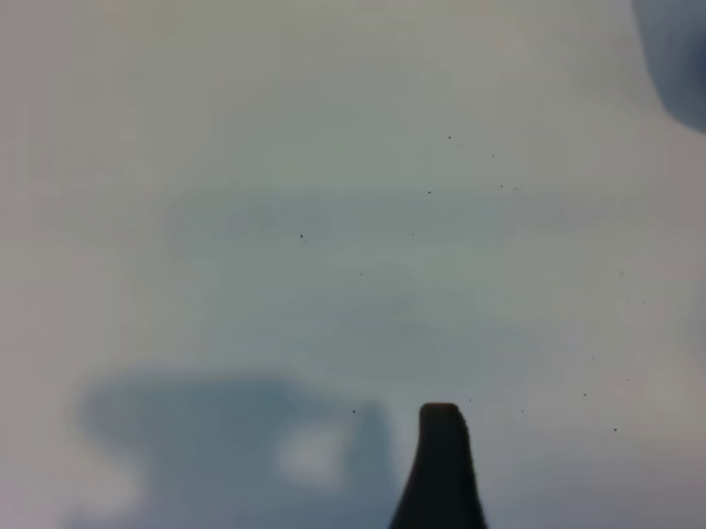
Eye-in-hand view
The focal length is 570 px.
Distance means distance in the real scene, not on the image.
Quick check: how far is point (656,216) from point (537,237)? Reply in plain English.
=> approx 7.5 cm
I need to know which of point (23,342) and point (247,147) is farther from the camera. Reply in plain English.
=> Point (247,147) is deeper.
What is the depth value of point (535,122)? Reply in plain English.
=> About 37.0 cm.
